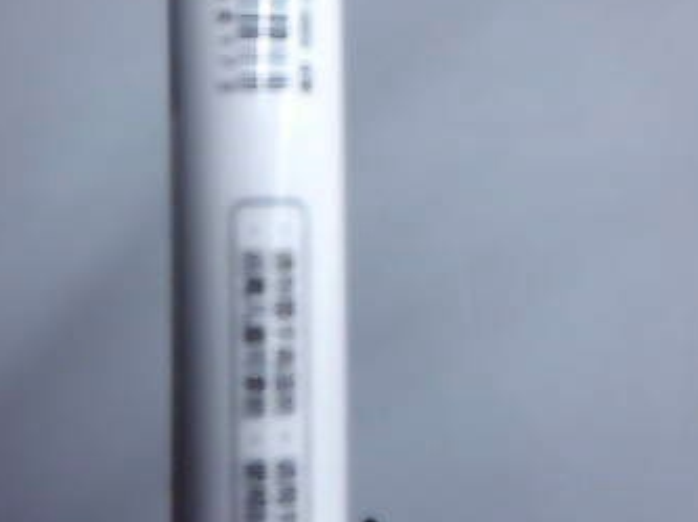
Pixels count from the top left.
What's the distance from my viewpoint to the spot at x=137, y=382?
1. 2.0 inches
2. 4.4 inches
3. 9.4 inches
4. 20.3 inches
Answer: 4
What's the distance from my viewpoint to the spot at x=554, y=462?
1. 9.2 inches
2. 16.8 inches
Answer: 2
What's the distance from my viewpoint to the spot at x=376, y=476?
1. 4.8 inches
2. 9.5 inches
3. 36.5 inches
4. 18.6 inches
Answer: 4
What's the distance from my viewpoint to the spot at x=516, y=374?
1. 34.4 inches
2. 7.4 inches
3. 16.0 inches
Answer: 3
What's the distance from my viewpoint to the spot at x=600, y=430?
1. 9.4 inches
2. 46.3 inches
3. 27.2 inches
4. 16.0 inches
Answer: 4
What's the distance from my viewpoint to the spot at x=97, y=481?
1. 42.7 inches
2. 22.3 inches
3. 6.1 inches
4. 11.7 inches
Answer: 2
